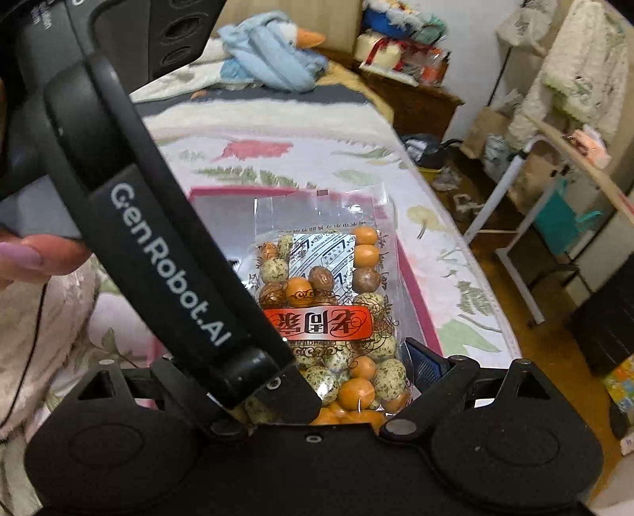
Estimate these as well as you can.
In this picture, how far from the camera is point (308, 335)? around 0.132 metres
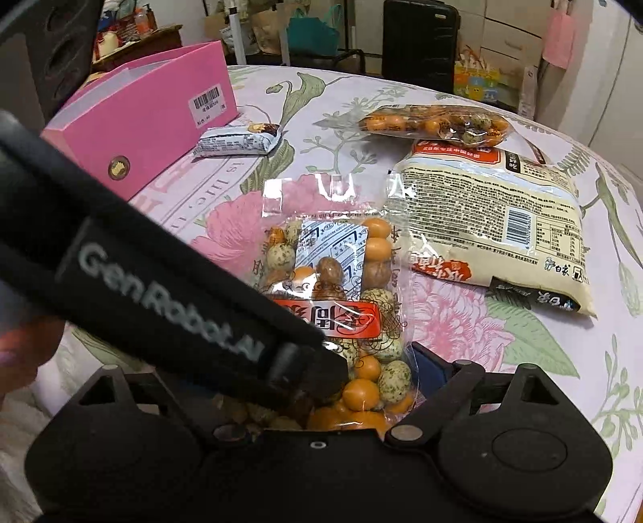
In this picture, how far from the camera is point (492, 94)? around 1.210 metres
